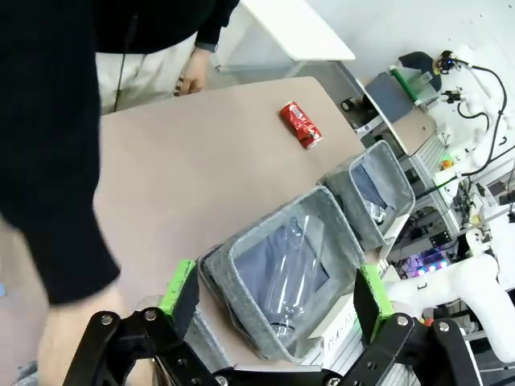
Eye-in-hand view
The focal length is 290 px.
Measure longest side of the red can. Report lengths in inches. Roughly is fine. Answer in a sentence. The maximum extent of the red can is roughly 5 in.
The red can is how far from the camera in inches? Roughly is fine. Answer in a sentence. Along the camera's viewing axis, the red can is 29 in out.
